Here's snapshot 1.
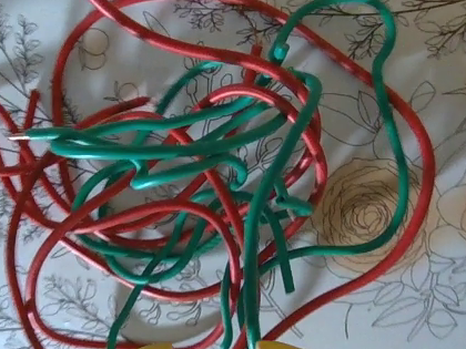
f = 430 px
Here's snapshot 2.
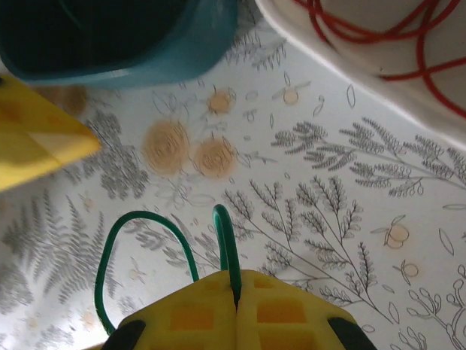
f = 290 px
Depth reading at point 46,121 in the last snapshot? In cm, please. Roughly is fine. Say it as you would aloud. Eleven centimetres.
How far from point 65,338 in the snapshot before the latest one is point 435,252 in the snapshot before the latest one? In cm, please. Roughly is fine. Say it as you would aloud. Thirteen centimetres.
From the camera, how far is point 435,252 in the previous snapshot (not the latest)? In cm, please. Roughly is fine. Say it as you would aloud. Fourteen centimetres.
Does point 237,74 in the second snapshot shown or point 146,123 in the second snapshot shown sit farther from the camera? Point 146,123 in the second snapshot shown.
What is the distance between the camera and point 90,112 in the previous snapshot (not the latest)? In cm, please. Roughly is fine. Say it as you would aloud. Fifteen centimetres.
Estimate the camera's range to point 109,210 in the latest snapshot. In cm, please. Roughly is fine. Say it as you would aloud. Twenty-four centimetres.
